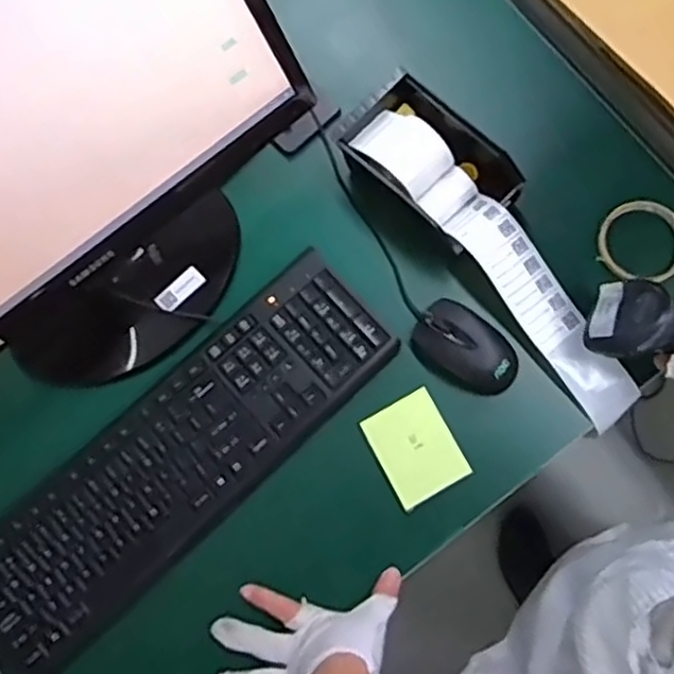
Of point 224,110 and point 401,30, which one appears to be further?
point 401,30

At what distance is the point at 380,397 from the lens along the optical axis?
71.7 centimetres

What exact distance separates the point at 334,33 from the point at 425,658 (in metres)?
1.065

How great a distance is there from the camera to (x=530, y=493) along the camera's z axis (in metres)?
1.447

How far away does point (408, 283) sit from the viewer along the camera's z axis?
736 millimetres

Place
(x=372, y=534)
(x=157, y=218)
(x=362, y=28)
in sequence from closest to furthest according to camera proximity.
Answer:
(x=372, y=534)
(x=157, y=218)
(x=362, y=28)

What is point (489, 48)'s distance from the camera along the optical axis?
79.3 centimetres

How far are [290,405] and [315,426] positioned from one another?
0.031 meters

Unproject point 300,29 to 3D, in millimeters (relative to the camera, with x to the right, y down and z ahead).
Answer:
(-45, -377, 860)

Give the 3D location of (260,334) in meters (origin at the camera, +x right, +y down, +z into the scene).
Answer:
(-0.074, -0.004, 0.726)

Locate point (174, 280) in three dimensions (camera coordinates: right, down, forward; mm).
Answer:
(-166, -60, 761)

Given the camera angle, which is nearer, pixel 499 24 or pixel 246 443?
pixel 246 443

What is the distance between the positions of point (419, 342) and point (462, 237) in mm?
111

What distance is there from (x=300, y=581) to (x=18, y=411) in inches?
13.14

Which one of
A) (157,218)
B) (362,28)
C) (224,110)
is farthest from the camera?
(362,28)

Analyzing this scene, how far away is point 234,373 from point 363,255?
0.176 metres

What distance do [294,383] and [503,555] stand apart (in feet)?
2.862

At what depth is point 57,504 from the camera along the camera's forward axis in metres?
0.718

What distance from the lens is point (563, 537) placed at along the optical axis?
1.416m

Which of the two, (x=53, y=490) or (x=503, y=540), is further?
(x=503, y=540)

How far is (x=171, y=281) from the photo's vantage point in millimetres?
760

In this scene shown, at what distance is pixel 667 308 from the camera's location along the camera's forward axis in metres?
0.590

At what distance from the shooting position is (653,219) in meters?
0.717
